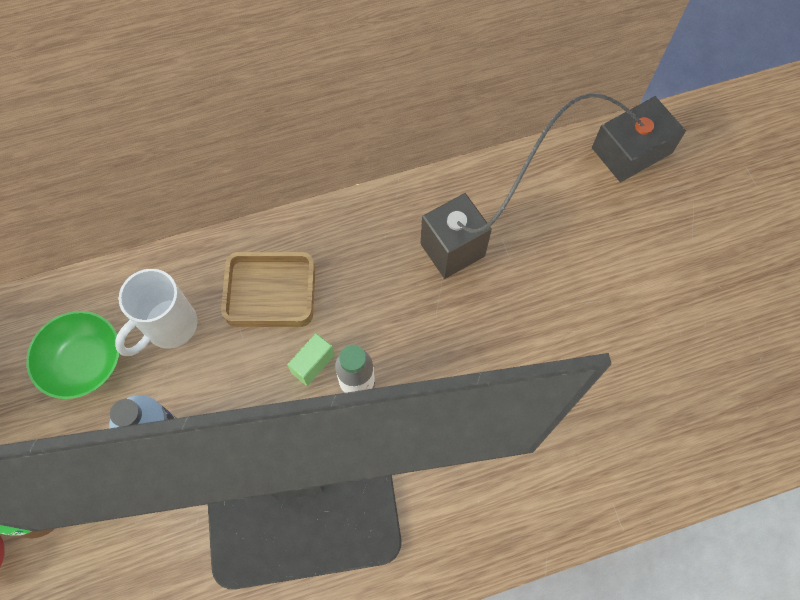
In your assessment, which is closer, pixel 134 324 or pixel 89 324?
pixel 134 324

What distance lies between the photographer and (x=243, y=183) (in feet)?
4.83

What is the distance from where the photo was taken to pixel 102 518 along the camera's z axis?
754 mm

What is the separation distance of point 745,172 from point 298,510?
2.514ft

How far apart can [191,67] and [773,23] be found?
1694mm

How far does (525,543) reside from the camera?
881mm

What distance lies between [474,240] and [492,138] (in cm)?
73.3

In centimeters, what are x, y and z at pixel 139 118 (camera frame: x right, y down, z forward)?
(-41.9, -29.2, 121.3)

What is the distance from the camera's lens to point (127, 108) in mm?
1184

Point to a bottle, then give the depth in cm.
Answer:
[354, 369], 84.8 cm

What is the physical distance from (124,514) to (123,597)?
16.9 cm

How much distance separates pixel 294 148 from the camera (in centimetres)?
142.1

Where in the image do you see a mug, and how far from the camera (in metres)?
[150, 303], 0.972 metres

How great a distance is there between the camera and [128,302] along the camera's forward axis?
915 mm

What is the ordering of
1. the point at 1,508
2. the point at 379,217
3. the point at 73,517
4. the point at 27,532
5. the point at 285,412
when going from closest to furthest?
the point at 285,412 → the point at 1,508 → the point at 73,517 → the point at 27,532 → the point at 379,217

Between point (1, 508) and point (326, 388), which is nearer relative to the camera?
point (1, 508)

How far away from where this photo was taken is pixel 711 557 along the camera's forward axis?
156.2cm

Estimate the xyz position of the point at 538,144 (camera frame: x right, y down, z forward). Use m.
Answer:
(0.153, -0.172, 0.834)

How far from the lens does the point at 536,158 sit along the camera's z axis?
1.08m
